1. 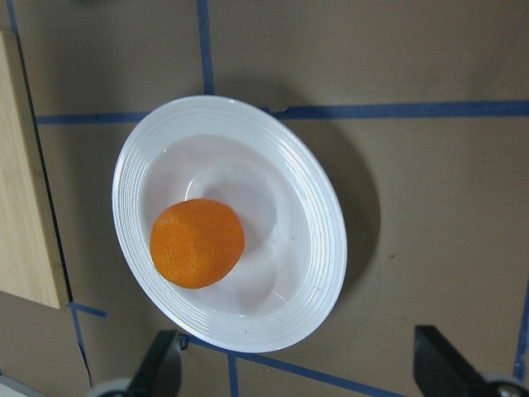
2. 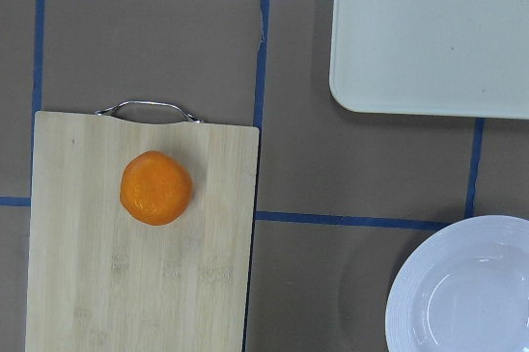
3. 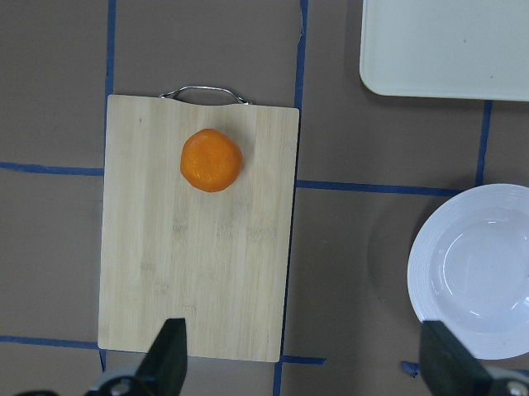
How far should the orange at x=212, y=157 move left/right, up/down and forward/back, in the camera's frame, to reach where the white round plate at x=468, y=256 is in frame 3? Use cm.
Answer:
Right by 32.6 centimeters, down by 12.2 centimeters and forward by 7.2 centimeters
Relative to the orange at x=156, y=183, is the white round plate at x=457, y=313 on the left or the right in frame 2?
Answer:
Right
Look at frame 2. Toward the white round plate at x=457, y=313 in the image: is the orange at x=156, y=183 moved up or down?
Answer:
Down
